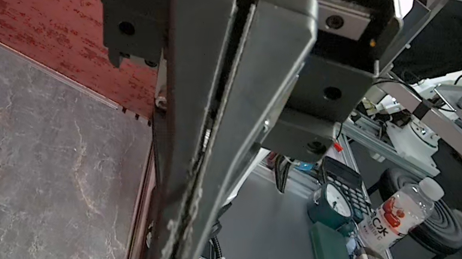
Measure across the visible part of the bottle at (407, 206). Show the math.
True size ≈ 17.8 cm
Edges: (365, 243), (436, 183)
Size in pixels = √((436 - 365)² + (243 - 183)²) = 93 px
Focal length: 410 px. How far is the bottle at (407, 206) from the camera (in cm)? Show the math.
Depth = focal length × true size / size in pixels = 410 × 17.8 / 93 = 78.5 cm
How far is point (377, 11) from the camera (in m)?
0.138
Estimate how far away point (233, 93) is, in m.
0.113
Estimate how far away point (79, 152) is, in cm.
68.5
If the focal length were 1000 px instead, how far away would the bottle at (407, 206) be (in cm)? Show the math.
Depth = focal length × true size / size in pixels = 1000 × 17.8 / 93 = 191.4 cm
